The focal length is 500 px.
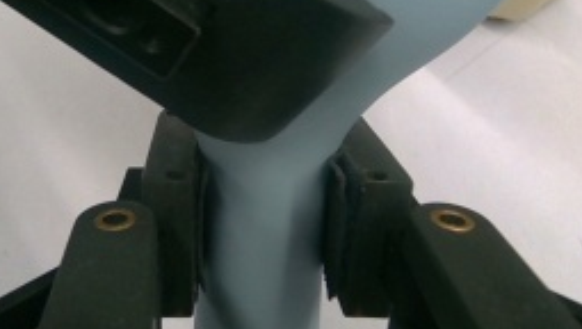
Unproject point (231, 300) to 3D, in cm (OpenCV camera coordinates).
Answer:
(-1.1, 2.4, 8.9)

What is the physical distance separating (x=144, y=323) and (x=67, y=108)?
0.558ft

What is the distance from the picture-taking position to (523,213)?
224mm

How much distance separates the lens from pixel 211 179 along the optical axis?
8.4cm

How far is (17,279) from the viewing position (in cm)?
16.4

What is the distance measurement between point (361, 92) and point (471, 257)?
26mm

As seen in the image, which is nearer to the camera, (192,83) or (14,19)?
(192,83)

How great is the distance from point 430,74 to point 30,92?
185 millimetres

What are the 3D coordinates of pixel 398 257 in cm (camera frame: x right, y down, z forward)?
(1.6, 1.4, 7.8)

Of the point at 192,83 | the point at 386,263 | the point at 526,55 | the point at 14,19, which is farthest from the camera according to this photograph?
the point at 526,55

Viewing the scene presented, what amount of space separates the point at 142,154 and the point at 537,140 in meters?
0.18

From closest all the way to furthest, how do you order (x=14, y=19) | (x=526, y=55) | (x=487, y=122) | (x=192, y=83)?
(x=192, y=83), (x=14, y=19), (x=487, y=122), (x=526, y=55)

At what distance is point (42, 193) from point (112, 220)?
5.06 inches

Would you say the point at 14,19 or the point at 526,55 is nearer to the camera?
the point at 14,19

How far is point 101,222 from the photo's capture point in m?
0.07

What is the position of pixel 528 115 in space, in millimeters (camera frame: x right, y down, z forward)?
(110, -24, 250)

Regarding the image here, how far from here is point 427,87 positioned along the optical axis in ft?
0.81

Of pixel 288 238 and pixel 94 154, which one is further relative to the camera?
pixel 94 154

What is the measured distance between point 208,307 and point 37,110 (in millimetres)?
145

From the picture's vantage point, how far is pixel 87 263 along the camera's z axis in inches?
2.36

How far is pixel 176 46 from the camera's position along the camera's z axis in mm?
51

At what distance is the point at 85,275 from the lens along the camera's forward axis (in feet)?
0.19

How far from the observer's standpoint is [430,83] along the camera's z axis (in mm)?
247
